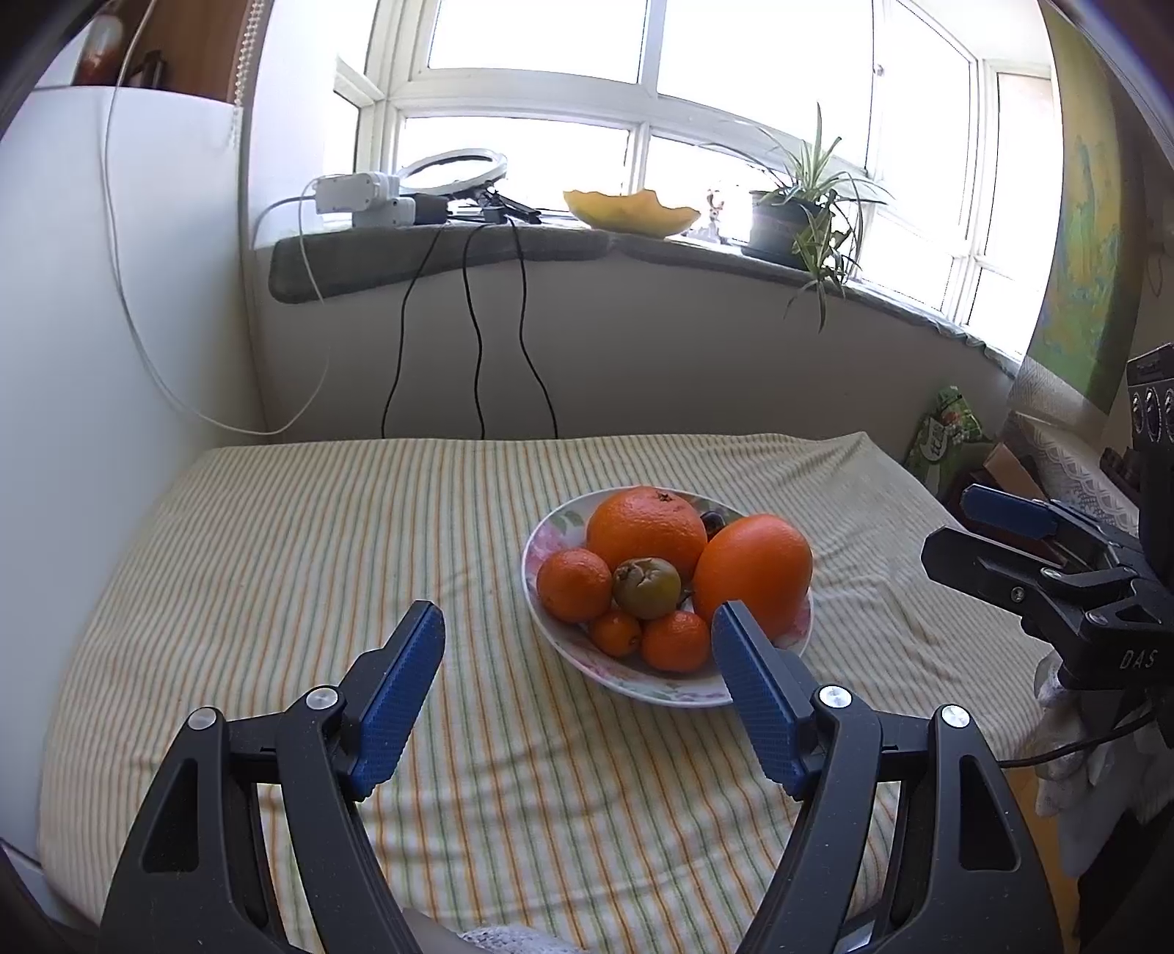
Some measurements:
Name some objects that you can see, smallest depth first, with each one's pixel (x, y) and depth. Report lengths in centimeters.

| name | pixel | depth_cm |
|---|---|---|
| orange fruit | [679, 641] | 21.1 |
| orange fruit | [574, 585] | 21.3 |
| orange fruit | [763, 562] | 21.5 |
| orange fruit | [617, 633] | 21.6 |
| orange fruit | [641, 522] | 25.0 |
| floral plate | [564, 528] | 29.5 |
| white power adapter | [372, 199] | 40.6 |
| potted spider plant | [811, 222] | 44.3 |
| yellow bowl | [641, 213] | 47.1 |
| green plastic bag | [949, 441] | 67.5 |
| white ring light | [497, 170] | 70.9 |

